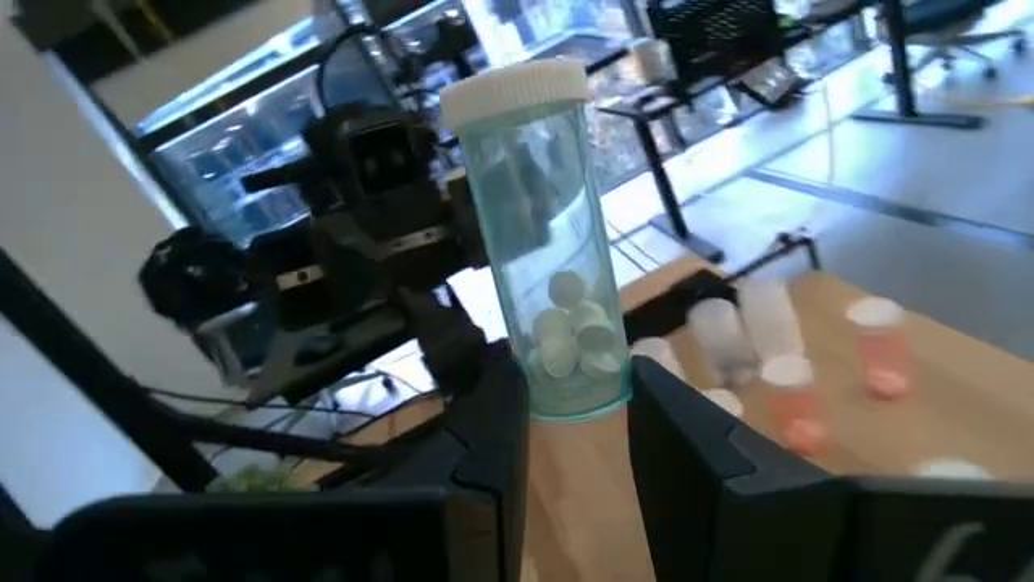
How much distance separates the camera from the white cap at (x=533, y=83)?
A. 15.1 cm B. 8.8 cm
B.
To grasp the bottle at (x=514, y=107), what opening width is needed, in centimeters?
2.3 cm
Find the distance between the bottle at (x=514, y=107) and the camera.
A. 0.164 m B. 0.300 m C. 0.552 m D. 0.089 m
D.
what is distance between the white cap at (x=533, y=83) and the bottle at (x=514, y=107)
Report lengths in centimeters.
0.5 cm
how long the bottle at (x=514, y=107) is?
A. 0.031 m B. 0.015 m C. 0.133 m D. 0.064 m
D.
